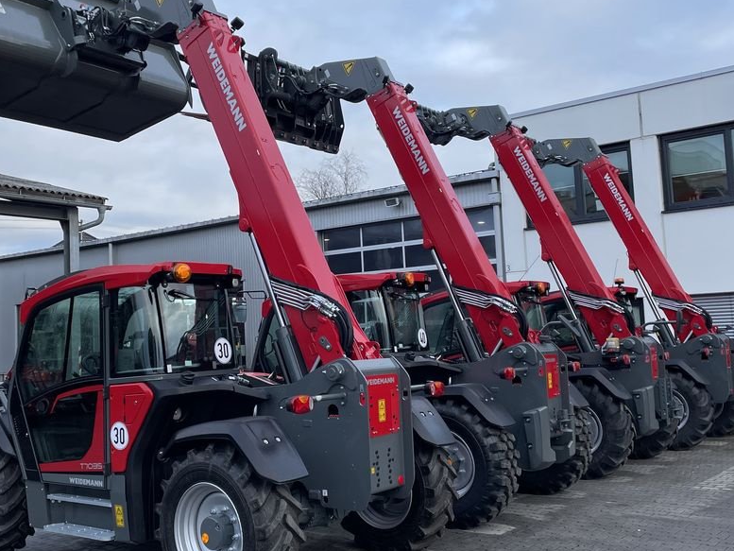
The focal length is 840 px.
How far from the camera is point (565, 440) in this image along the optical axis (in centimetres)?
841

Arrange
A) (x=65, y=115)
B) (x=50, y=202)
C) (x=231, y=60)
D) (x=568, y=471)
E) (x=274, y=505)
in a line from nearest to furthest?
(x=274, y=505)
(x=231, y=60)
(x=65, y=115)
(x=568, y=471)
(x=50, y=202)

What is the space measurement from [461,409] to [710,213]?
9924 mm

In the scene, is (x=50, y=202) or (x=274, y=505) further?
(x=50, y=202)

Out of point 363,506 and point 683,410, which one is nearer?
point 363,506

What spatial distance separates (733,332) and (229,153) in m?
12.5

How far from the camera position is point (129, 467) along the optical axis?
18.8 ft

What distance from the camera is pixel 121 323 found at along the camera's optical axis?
238 inches

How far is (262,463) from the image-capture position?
5.02 metres

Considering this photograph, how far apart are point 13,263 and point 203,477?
28.7 meters

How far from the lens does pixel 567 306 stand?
11.6 meters

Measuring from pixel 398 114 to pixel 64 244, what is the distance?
9039 millimetres

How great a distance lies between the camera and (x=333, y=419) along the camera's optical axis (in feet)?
17.0

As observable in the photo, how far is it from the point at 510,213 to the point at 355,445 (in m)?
13.3

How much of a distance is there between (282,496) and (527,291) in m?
6.56

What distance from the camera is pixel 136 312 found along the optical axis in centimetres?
606

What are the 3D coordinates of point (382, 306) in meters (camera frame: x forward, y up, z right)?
(9.05, -0.33, 0.16)

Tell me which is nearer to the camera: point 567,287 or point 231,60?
point 231,60

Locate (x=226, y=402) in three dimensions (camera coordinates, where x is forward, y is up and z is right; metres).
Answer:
(5.79, -0.88, -0.98)

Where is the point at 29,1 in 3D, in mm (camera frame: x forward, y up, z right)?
(6399, 2156, -2651)

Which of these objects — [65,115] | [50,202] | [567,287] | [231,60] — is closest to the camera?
[231,60]

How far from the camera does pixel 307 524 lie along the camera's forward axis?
5329 mm

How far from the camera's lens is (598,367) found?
1097 cm
